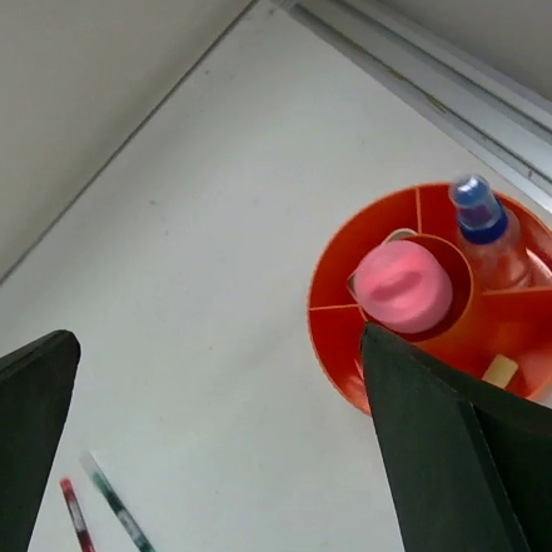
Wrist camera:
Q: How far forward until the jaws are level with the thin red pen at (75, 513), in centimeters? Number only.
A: 5.4
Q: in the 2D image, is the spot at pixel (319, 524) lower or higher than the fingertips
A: Lower
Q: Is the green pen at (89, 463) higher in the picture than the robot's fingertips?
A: No
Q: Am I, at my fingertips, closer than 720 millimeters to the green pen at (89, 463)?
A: Yes
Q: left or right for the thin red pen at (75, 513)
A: left
